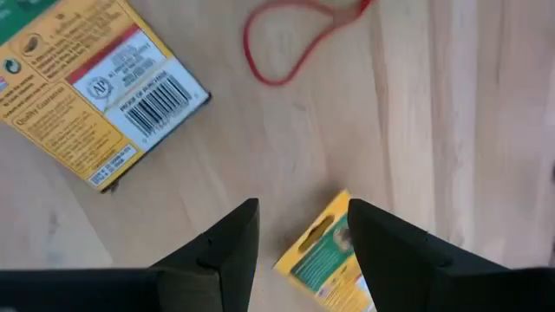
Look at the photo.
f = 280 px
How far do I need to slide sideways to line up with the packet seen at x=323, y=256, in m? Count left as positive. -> -0.020
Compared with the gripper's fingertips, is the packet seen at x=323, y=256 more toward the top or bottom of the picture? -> bottom
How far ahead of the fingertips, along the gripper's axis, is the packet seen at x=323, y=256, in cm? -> 6.7
